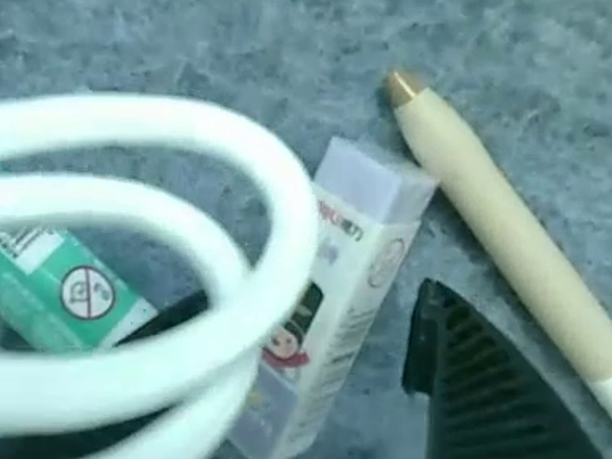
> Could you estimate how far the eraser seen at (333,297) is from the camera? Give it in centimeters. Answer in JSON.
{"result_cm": 12.3}
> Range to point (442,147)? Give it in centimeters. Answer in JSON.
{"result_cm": 12.4}
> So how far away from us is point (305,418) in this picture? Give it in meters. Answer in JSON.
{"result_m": 0.133}
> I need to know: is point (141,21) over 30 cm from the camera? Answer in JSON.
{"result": false}
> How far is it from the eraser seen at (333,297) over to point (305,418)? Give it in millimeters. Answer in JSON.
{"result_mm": 25}
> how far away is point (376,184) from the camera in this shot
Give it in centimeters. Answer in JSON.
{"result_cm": 11.8}
